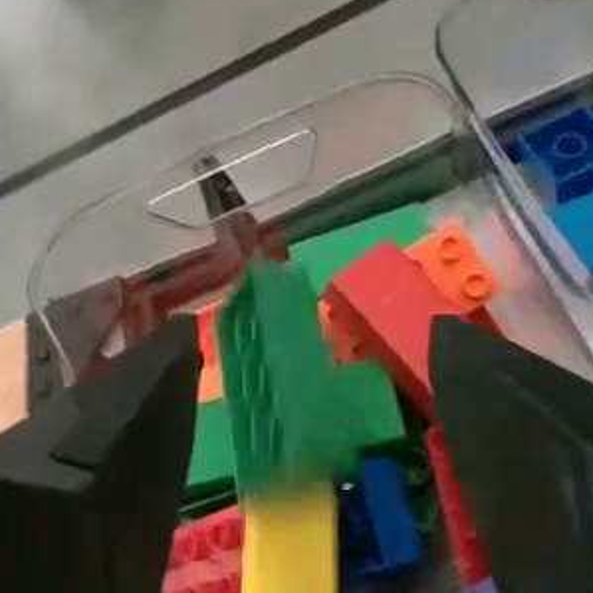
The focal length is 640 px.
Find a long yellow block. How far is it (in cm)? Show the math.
Location: (292, 530)
Endpoints: (244, 537), (336, 537)
Span in the image = 336 - 244 = 92 px
True span: about 2.7 cm
Depth = focal length * true span / span in the image = 640 * 2.7 / 92 = 18.8 cm
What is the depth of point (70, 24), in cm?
241.1
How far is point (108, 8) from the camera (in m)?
2.366
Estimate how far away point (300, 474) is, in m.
0.189
